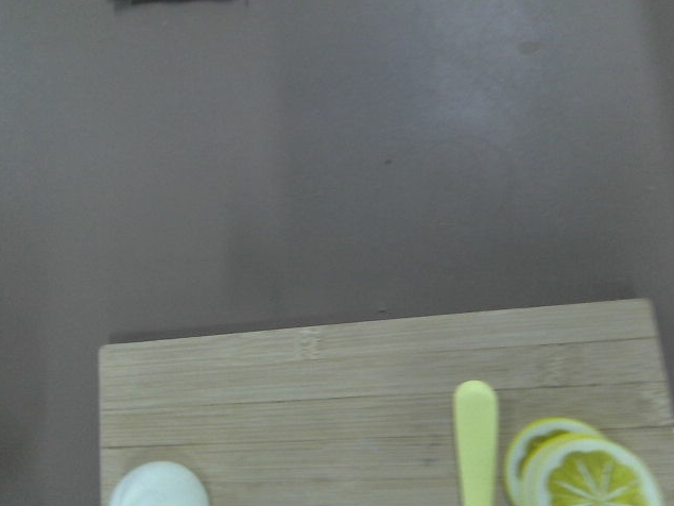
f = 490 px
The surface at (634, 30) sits 0.29 meters from the camera.
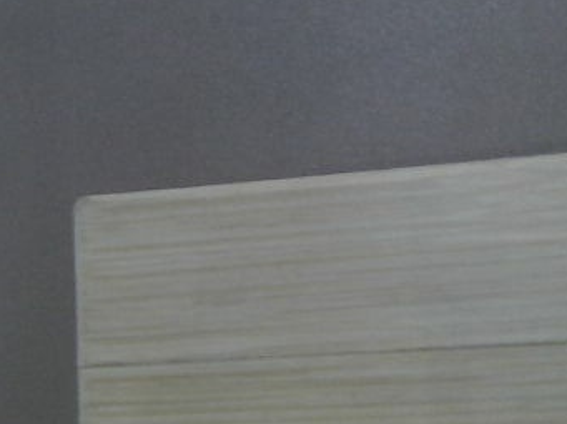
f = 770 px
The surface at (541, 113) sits 0.20 meters from the camera.
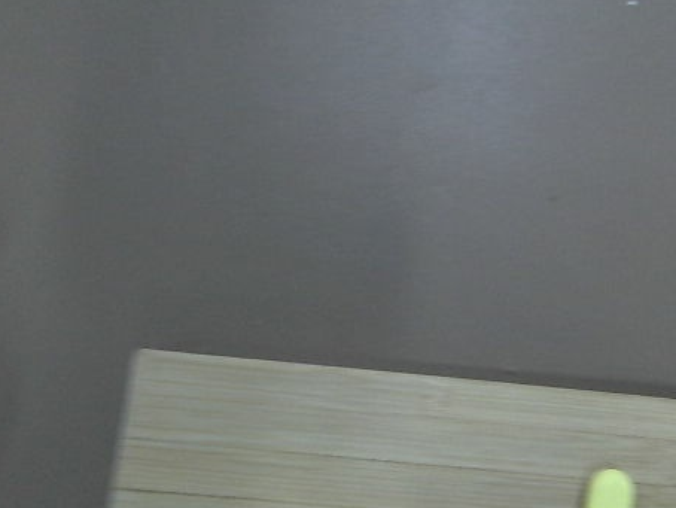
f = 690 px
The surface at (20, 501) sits 0.33 meters from the camera.
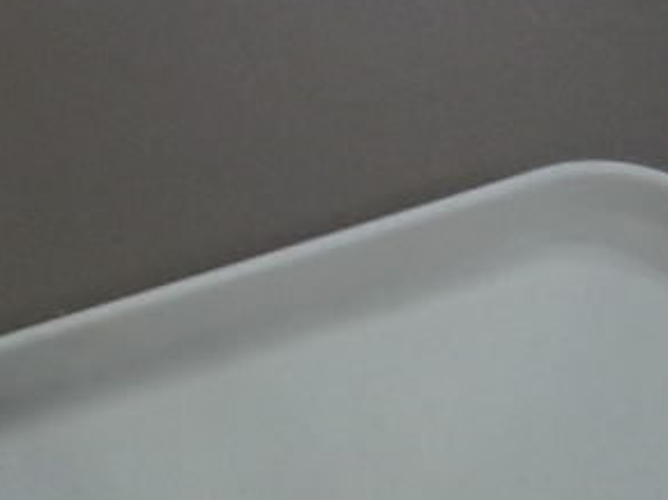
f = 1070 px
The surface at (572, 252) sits 0.20 meters from the camera.
